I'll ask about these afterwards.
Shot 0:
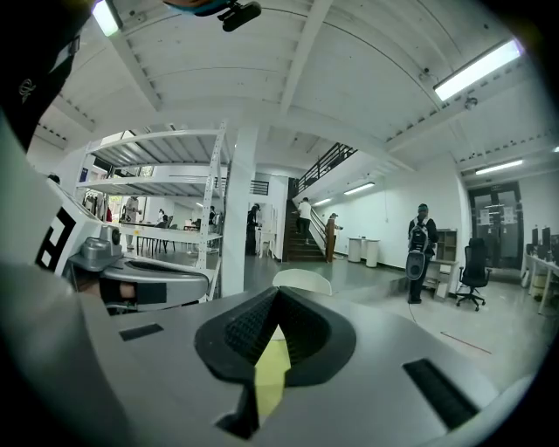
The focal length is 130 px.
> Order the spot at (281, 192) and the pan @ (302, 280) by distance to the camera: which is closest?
The pan @ (302, 280).
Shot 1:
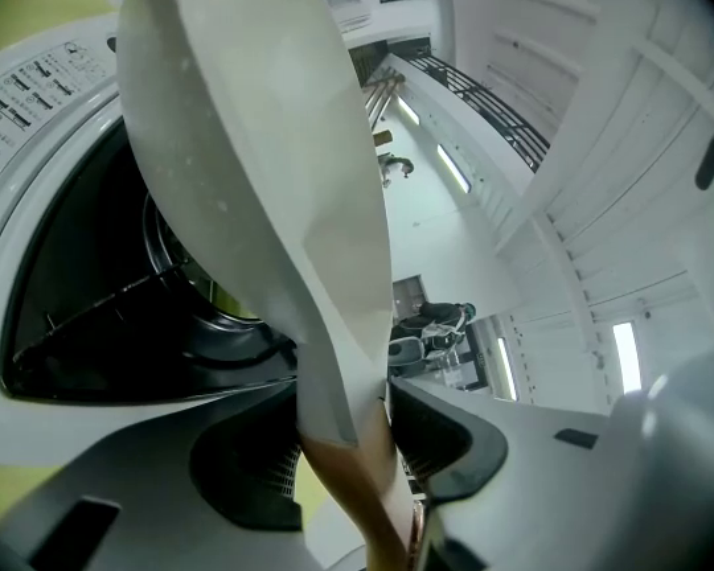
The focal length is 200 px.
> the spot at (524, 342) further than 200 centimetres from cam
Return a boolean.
True
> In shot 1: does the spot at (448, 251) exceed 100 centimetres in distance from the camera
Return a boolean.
True
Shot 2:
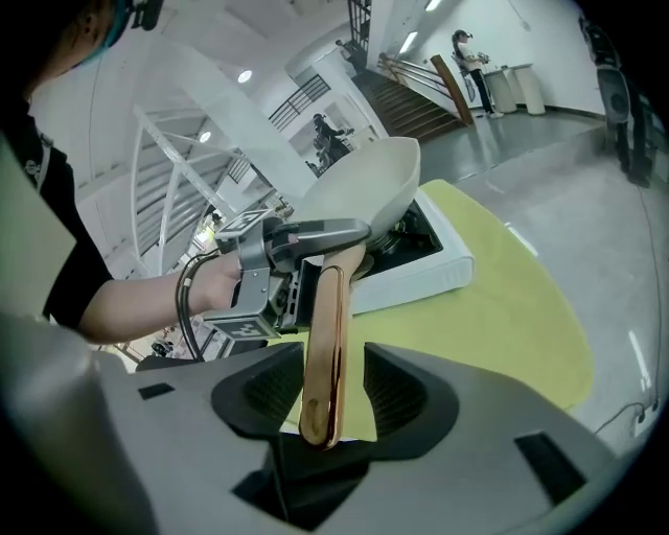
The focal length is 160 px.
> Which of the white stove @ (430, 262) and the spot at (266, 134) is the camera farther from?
The spot at (266, 134).
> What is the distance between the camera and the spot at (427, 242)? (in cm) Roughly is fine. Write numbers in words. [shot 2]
Twenty centimetres.
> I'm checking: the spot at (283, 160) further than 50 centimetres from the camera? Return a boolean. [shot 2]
True
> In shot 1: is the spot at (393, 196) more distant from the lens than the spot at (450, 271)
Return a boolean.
True
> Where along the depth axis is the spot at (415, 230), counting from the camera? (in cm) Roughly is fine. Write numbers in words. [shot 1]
Three hundred thirty-two centimetres.
